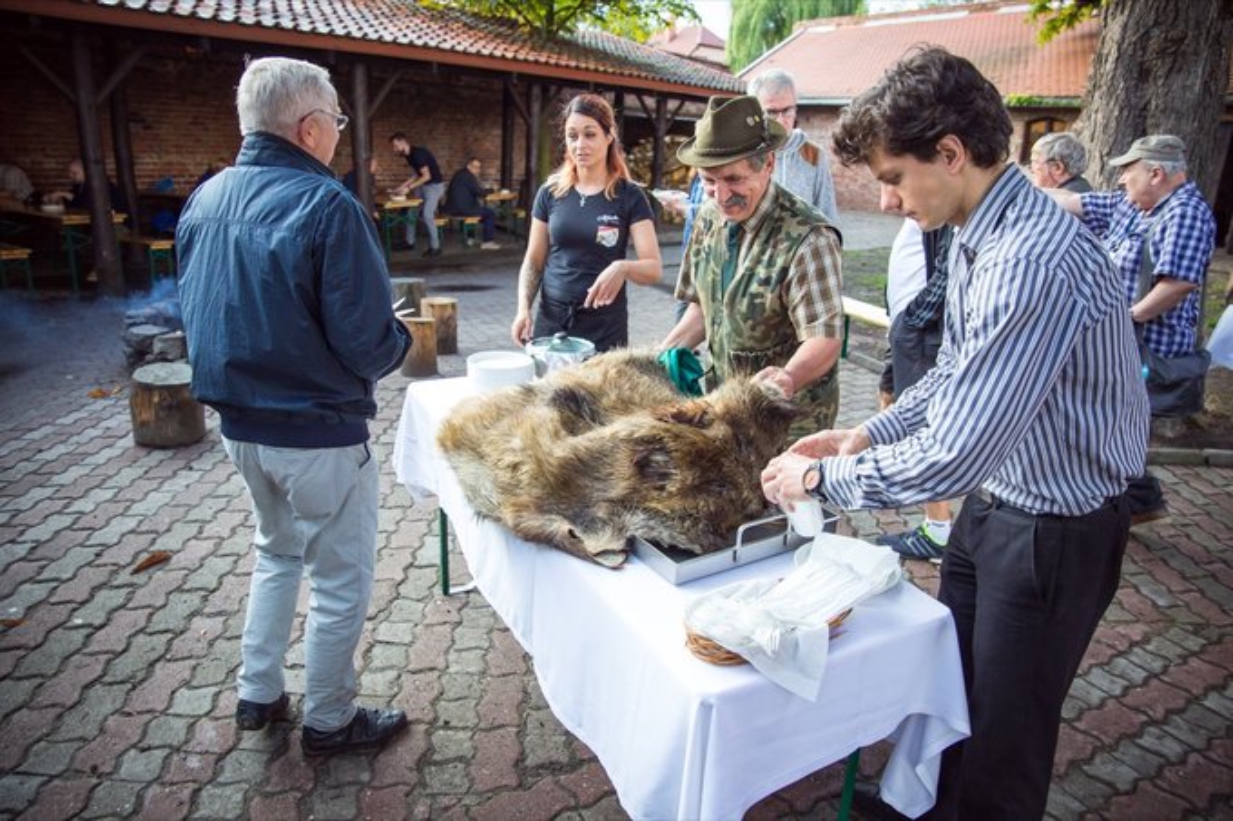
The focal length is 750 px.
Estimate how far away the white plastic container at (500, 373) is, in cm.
268.4
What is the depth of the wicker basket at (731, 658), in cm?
144.4
